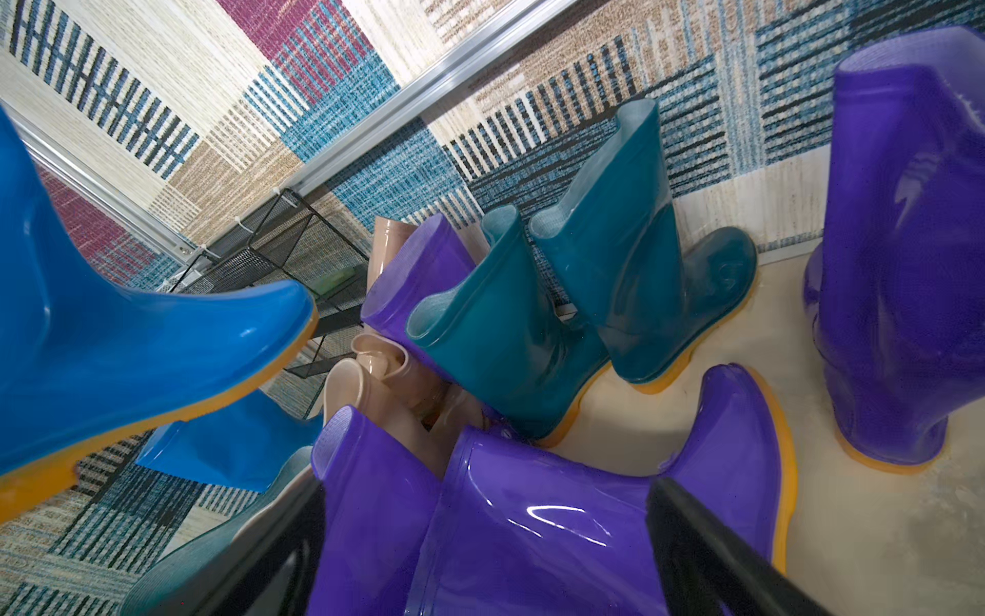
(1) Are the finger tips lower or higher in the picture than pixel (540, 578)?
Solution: Higher.
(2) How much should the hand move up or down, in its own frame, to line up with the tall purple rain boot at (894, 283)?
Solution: Up by 0.3 inches.
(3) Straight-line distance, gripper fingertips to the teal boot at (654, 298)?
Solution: 13.1 inches.
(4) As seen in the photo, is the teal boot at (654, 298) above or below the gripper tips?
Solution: Above.
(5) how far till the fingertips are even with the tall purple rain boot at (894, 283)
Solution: 4.9 inches.
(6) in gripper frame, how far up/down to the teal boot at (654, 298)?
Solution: Down by 2.8 inches.
